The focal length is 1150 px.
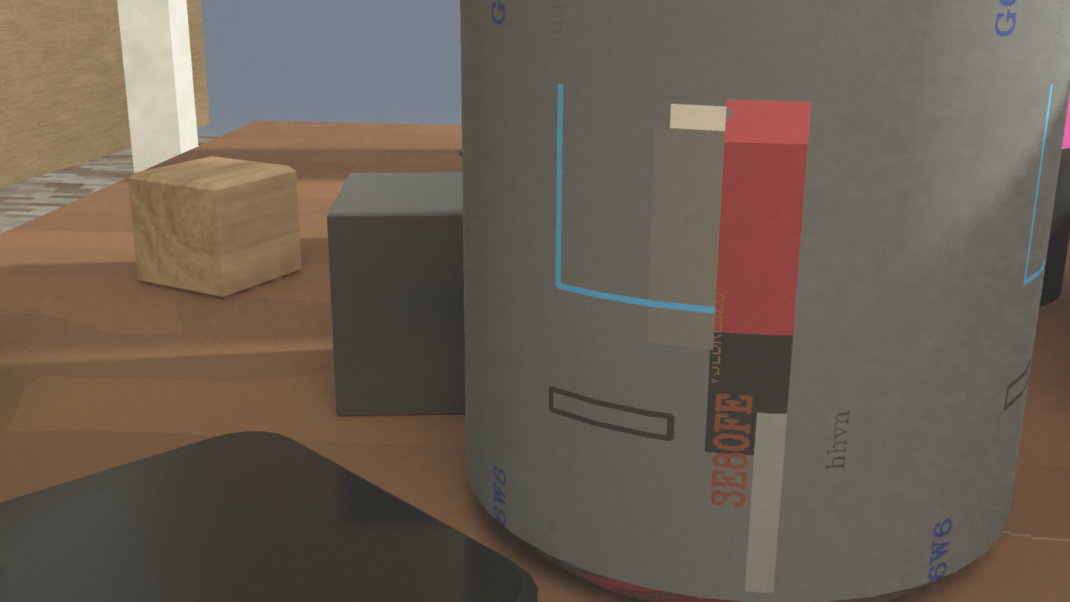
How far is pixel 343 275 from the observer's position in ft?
0.692

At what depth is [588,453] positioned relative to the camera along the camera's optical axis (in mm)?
150

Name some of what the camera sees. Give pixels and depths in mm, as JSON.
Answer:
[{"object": "cube", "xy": [215, 225], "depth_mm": 283}]

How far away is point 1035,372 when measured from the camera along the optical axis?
9.63 inches

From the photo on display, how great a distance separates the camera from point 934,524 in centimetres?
14.9

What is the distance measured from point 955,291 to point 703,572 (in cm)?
4.7

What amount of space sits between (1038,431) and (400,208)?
0.413 feet

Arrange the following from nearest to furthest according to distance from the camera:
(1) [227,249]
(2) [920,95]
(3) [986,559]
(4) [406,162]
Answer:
(2) [920,95], (3) [986,559], (1) [227,249], (4) [406,162]

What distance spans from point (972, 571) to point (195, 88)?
5100 millimetres

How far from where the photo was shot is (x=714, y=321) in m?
0.137

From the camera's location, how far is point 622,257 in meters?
0.139

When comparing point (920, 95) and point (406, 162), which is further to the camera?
point (406, 162)

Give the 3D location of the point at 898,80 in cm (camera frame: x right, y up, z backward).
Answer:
(4.1, 2.5, -12.8)

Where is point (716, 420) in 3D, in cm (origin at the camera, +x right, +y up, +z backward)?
(2.2, -1.5, -14.1)

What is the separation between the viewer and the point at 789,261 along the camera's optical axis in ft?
0.439

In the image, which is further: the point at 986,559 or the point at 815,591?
the point at 986,559

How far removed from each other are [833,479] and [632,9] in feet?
0.204

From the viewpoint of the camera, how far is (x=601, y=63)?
0.134m
